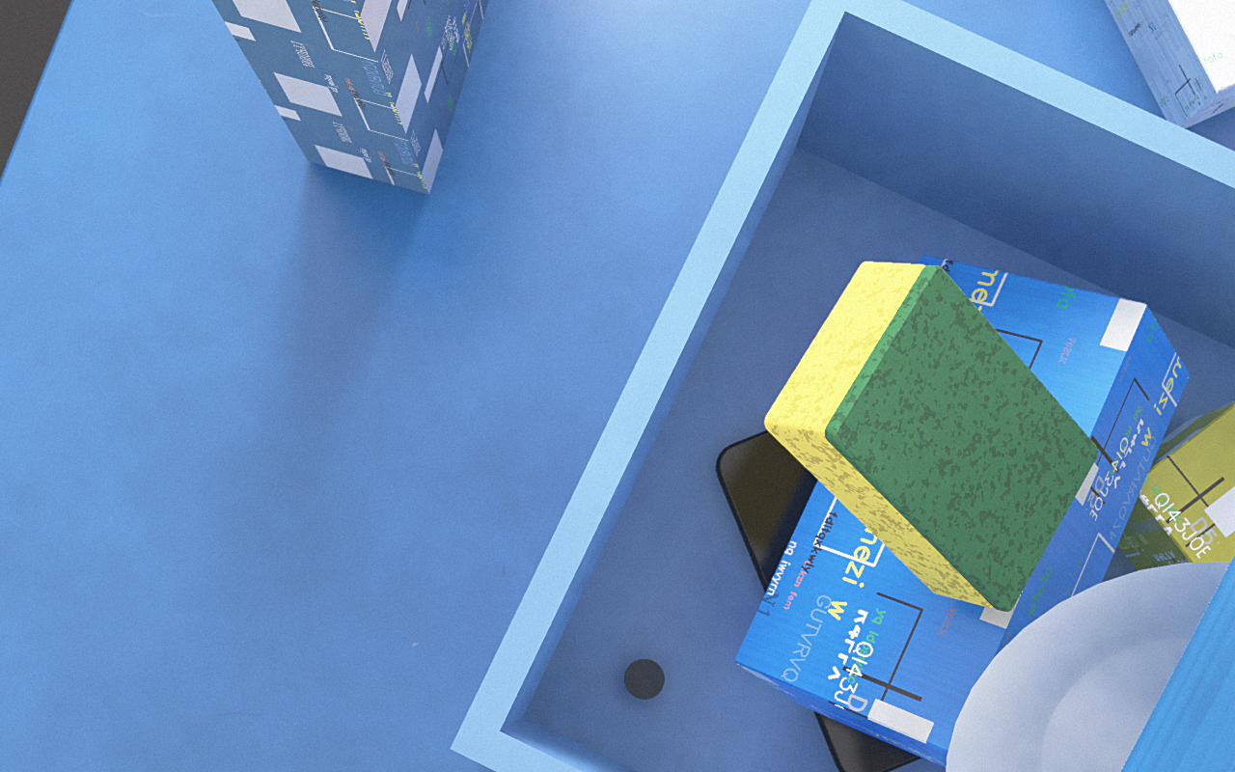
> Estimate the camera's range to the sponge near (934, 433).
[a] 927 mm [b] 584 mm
b
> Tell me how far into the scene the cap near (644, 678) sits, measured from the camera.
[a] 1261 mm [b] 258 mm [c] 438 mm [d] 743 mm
d
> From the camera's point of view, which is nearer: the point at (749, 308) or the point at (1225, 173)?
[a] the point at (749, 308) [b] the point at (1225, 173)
b
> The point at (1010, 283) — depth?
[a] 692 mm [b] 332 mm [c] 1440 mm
a
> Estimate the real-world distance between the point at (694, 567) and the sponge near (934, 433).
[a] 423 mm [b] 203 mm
b
